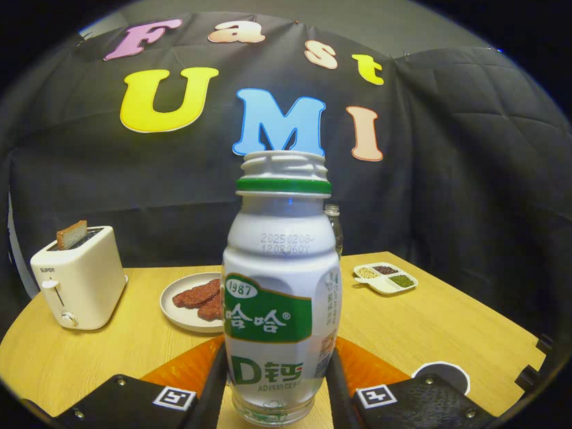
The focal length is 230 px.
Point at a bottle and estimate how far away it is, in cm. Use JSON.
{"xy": [280, 273], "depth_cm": 7.7}
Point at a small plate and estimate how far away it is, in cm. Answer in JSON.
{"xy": [182, 316], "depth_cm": 37.7}
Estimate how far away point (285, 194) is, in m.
0.08
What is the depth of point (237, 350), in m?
0.09
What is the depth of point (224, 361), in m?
0.11
